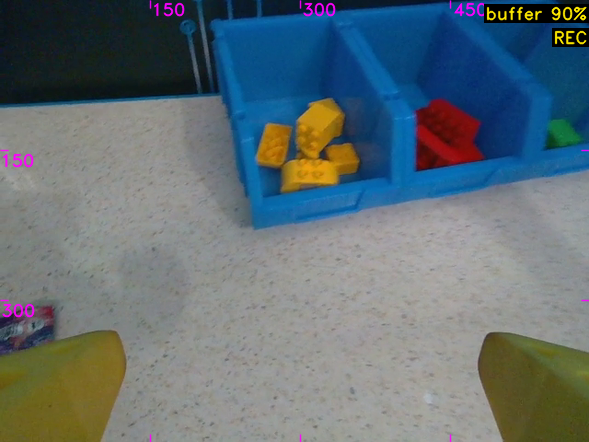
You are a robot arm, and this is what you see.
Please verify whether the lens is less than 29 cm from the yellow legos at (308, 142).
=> no
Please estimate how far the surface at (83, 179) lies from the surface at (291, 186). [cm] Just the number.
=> 24.6
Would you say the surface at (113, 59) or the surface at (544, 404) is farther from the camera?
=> surface at (113, 59)
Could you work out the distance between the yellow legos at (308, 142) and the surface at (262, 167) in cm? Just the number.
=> 6.5
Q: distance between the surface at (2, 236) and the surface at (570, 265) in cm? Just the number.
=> 59.8
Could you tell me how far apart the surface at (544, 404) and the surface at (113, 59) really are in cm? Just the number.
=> 55.8
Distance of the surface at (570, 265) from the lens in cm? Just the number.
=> 37.7
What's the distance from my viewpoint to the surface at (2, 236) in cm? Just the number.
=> 36.8
